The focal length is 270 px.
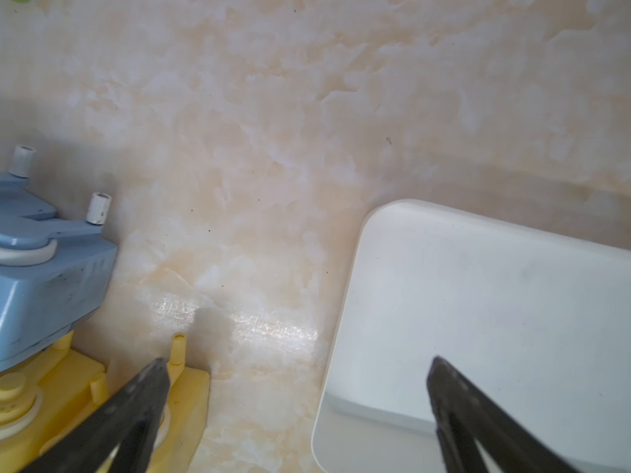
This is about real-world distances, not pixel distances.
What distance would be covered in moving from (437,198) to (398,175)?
0.105ft

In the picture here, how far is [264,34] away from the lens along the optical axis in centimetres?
17.3

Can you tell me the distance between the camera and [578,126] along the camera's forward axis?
0.188m

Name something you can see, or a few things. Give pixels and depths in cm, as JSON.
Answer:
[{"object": "light blue plastic pencil sharpeners", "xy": [21, 299], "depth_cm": 13.2}, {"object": "white rectangular plastic tray", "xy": [502, 311], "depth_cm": 20.8}]

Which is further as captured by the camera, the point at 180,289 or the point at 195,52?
the point at 180,289

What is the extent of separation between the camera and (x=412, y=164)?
190mm

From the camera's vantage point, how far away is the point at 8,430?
0.148 meters

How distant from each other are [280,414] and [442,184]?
0.704ft

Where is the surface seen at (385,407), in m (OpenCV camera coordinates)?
(0.056, 0.129, 0.224)

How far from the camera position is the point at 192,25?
0.171m

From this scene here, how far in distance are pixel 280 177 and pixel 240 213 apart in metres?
0.040

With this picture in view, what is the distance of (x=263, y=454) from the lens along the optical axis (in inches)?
9.27

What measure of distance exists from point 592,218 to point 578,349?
0.092 meters

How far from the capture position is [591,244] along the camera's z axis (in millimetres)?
199

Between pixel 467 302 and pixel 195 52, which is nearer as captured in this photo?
pixel 195 52

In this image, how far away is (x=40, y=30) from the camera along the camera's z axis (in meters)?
0.170

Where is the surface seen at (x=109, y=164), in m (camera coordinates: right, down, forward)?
(-0.156, -0.051, 0.188)
